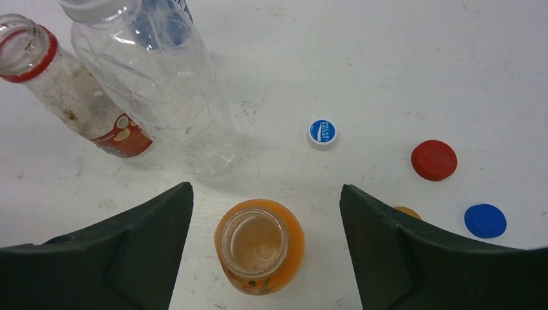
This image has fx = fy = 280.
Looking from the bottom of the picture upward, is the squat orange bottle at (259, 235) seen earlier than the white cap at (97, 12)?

yes

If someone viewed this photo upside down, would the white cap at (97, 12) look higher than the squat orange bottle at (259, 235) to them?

no

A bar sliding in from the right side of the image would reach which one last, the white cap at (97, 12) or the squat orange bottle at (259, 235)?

the white cap

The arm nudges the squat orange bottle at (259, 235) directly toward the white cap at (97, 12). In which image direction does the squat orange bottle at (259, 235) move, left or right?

left

